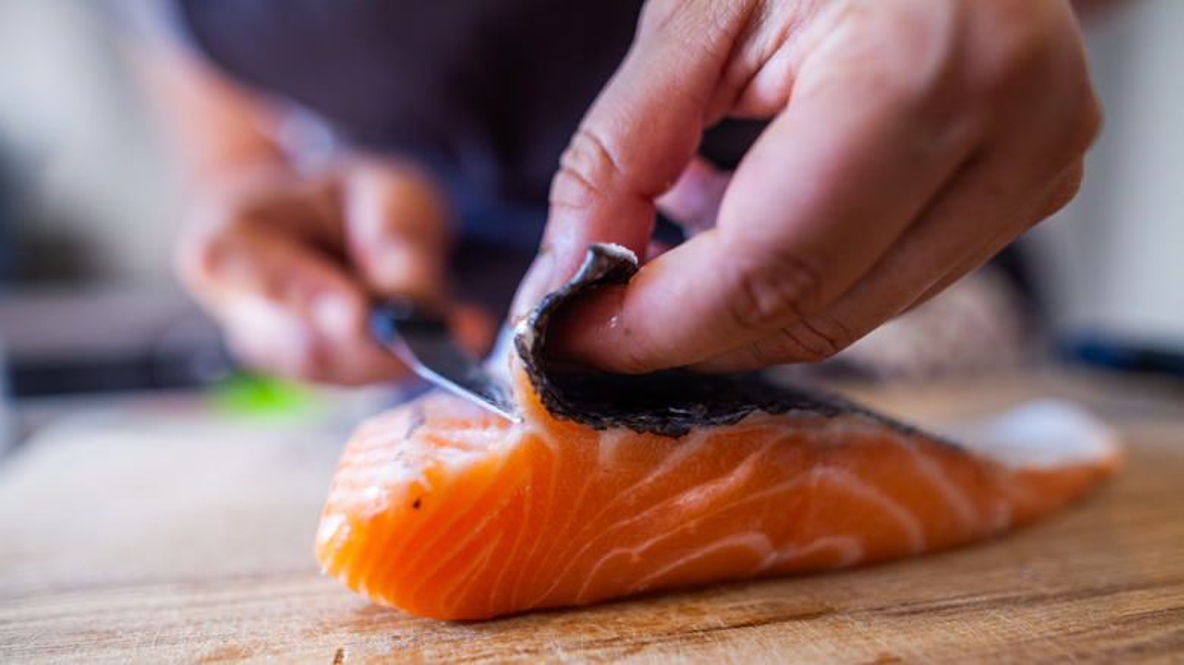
Question: How far off is the knife from whoever took this picture?
Answer: 23.7 centimeters

Question: How far from the camera would you say the salmon fillet is?
Answer: 17.9 centimeters

Question: distance from the surface at [576, 489] to the knife at pixel [437, 356]?
Answer: 7.9 centimeters

Question: What's the distance from my viewpoint to the surface at [589, 486]?
Answer: 17.4 centimeters

Question: For this image, determine the depth of the surface at [990, 477].
Answer: 21.8 centimeters

Question: Measure the surface at [560, 548] to the salmon fillet at pixel [656, 495], straight line.
Answer: 2.3 centimeters

Question: Can you measure the surface at [589, 486] to the surface at [990, 477]?
Answer: 11.2 centimeters

